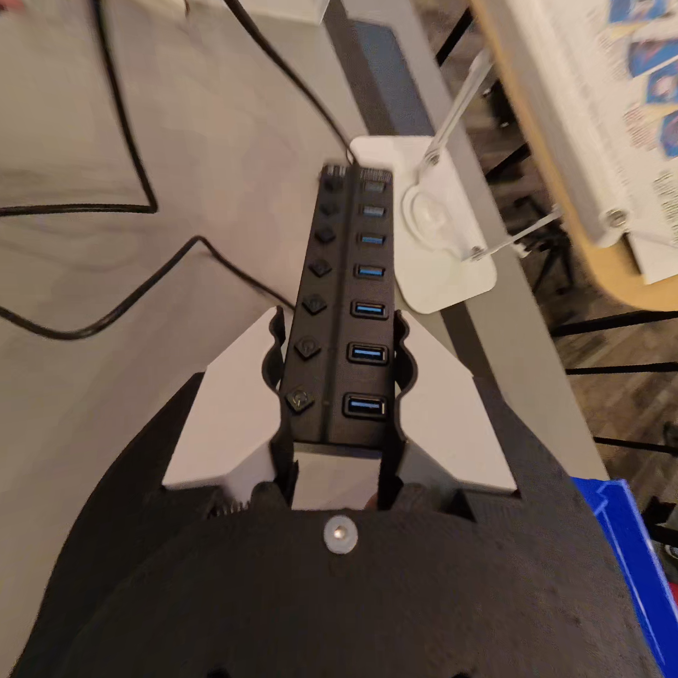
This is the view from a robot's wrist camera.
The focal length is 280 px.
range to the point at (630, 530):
0.265m.
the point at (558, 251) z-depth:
1.582m.
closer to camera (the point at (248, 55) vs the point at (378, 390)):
The point at (378, 390).
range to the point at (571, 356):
1.776m.
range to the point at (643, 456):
1.894m.
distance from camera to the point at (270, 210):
0.283m.
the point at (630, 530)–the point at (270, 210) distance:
0.458m.
